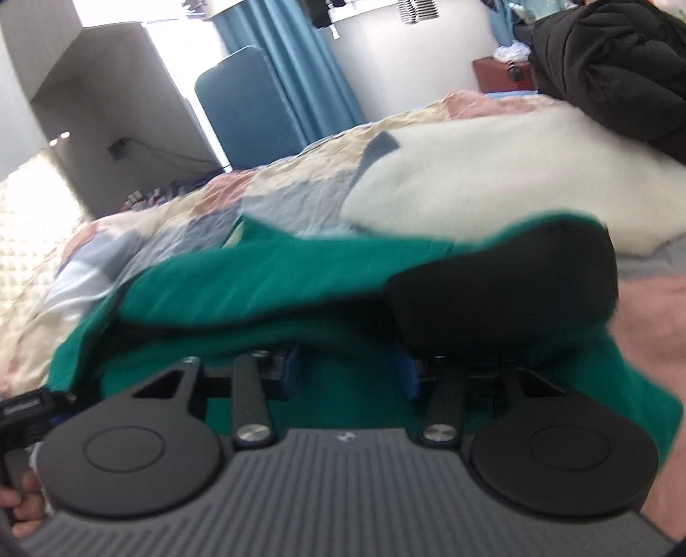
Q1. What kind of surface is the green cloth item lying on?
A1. It is lying on a bed covered with a multicoloured patchwork-style cover.

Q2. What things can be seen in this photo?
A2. A green and black cloth item, a cream pillow, a patchwork bed cover, a blue chair back, a blue curtain, a dark puffy item and a black gripper are in view.

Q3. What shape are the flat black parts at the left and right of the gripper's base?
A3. They are rounded, like discs.

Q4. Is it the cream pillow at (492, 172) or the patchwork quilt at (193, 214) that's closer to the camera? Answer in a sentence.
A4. Of the cream pillow at (492, 172) and the patchwork quilt at (193, 214), the one in front from the camera's view is the cream pillow.

